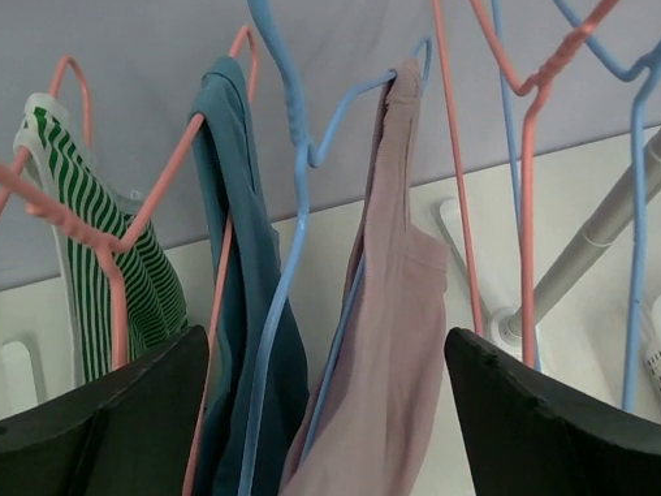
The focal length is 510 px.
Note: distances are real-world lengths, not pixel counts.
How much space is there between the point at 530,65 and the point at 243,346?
43.0cm

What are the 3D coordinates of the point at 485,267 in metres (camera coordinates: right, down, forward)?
(0.185, 0.024, 0.599)

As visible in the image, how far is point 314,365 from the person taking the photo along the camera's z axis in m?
0.571

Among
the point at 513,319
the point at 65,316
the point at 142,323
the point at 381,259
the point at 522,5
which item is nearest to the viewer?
the point at 381,259

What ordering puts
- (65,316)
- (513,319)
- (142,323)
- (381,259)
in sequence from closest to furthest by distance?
(381,259)
(142,323)
(513,319)
(65,316)

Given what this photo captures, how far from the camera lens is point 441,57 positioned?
48.9 cm

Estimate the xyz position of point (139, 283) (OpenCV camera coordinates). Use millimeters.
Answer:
(-137, 25, 364)

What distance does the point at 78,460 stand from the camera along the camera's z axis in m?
0.073

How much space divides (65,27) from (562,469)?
41.1 centimetres

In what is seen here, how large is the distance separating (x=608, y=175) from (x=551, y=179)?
79 millimetres

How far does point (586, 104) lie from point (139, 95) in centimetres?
51.6

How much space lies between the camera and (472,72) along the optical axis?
521 millimetres

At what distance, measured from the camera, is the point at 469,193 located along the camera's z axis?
671 millimetres

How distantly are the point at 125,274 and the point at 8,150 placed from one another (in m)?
0.208

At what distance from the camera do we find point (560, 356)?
1.855ft

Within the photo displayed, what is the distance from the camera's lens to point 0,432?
71 millimetres

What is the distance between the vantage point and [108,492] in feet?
0.269

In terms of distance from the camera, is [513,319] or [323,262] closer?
[513,319]

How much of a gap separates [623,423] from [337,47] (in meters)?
0.422

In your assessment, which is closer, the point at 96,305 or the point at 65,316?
the point at 96,305

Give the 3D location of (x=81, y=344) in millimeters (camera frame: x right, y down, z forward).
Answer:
(-115, 45, 233)

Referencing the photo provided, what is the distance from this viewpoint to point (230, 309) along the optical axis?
0.292 metres

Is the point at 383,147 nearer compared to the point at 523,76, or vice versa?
the point at 383,147
